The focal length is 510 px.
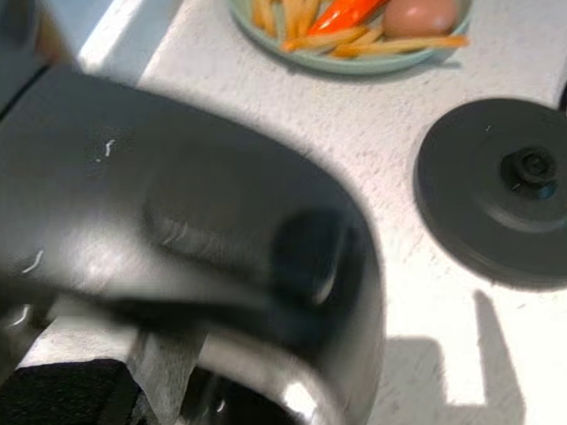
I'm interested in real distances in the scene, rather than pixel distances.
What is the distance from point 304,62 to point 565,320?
0.793 feet

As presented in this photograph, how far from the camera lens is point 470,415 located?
25.4 centimetres

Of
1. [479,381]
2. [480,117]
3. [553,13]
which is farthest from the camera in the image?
[553,13]

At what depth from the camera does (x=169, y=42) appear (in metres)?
0.391

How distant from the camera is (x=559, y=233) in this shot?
28.4cm

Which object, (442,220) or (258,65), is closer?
(442,220)

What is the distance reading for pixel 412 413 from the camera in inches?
10.12

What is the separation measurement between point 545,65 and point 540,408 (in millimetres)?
264

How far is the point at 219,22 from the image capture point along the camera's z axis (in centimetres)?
40.7

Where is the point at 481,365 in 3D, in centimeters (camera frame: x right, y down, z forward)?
(10.8, 8.4, 26.6)

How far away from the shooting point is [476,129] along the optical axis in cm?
32.7

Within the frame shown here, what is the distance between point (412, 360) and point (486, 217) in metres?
0.096

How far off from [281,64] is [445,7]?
128mm

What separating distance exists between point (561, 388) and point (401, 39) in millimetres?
249

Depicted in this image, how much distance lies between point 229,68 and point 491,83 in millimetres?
196

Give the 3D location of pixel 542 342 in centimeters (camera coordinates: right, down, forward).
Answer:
(14.6, 7.4, 27.0)

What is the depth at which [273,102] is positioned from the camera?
0.365 meters

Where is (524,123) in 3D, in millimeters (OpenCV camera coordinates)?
(162, -61, 326)

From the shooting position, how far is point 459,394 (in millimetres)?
260

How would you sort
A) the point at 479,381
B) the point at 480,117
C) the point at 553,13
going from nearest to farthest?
the point at 479,381 < the point at 480,117 < the point at 553,13

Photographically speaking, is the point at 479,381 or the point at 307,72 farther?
the point at 307,72

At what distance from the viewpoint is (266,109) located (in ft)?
1.189

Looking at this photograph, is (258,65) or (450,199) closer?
(450,199)
